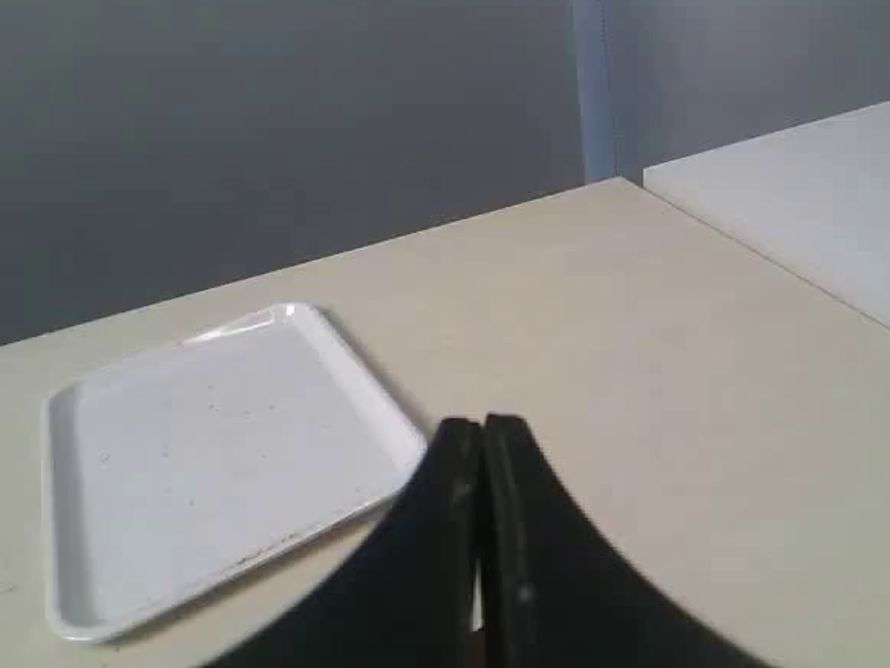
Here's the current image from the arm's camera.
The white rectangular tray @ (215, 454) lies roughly 38 cm from the fingertips.
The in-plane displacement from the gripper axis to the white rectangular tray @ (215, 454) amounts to 16 cm left and 19 cm down.
